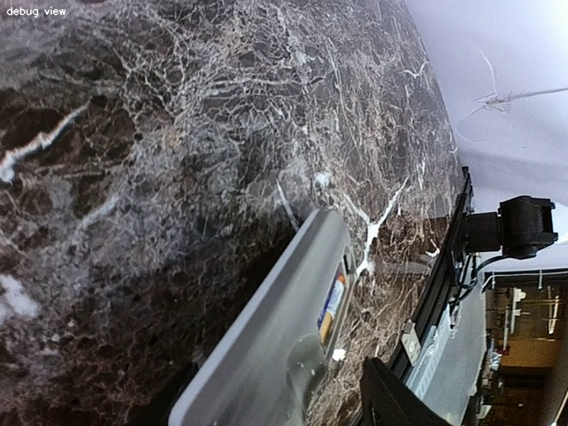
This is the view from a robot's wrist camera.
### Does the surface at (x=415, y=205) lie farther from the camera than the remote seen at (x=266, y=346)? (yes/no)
Yes.

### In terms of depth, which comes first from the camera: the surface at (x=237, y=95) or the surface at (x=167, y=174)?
The surface at (x=167, y=174).

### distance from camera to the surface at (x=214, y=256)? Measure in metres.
0.124 meters.

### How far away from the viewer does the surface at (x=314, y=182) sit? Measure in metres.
0.175 meters.

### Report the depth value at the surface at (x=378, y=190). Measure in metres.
0.231 meters.

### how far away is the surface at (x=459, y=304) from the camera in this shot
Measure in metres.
0.412 meters.

